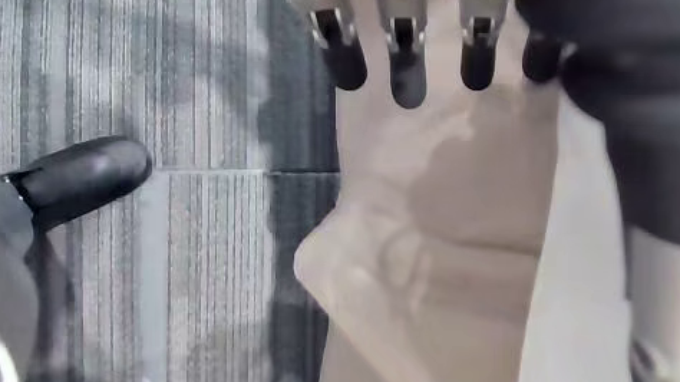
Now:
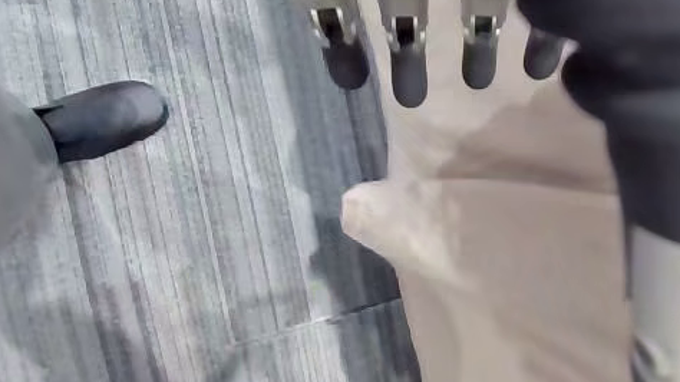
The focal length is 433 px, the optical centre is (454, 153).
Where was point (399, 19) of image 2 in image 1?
on the gripper
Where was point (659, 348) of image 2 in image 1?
on the gripper
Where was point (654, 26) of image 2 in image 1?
on the gripper
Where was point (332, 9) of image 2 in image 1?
on the gripper
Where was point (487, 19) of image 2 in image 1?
on the gripper
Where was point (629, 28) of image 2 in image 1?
on the gripper
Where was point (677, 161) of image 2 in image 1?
on the gripper
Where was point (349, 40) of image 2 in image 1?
on the gripper
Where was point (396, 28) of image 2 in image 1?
on the gripper
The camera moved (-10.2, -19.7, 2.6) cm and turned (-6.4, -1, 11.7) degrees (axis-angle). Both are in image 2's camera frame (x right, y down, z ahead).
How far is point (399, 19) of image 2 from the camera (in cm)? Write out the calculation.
Same point in image 1: it moves with the camera, so can't triangulate
Estimated depth ≈ 15.6 cm
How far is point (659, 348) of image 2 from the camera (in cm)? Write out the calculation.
Same point in image 1: it moves with the camera, so can't triangulate
Estimated depth ≈ 7.4 cm
